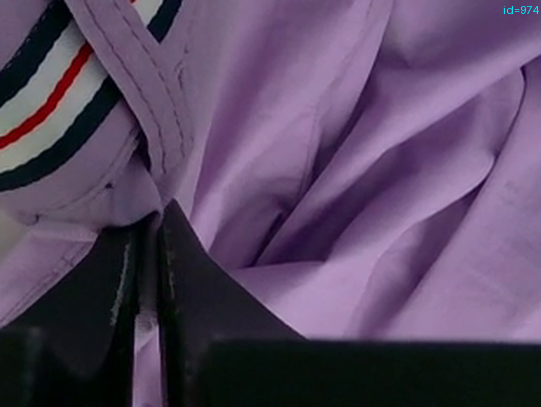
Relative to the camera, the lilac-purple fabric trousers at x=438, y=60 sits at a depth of 29 cm.
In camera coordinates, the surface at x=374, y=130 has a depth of 29 cm.
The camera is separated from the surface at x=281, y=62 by 27 cm.
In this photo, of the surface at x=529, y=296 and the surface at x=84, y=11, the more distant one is the surface at x=529, y=296.
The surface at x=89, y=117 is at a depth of 13 cm.
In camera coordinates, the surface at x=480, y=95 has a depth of 30 cm.
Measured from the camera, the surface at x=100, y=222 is 14 cm away.
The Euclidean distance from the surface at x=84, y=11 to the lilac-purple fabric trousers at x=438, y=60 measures 20 cm.
